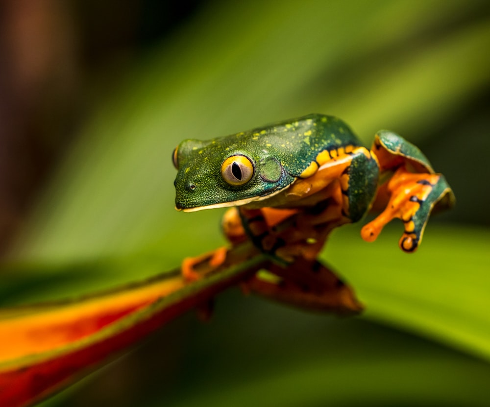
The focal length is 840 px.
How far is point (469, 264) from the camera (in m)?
0.196
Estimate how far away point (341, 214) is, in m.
0.162
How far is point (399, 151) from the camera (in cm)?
16.2
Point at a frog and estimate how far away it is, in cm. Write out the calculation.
Pixel: (307, 188)
Endpoints: (174, 184), (450, 188)
Size in pixels = sqrt((450 - 174)^2 + (188 - 184)^2) = 276 px
Physical size ≈ 5.3 cm
Depth = focal length * physical size / size in pixels = 840 * 5.3 / 276 = 16.1 cm
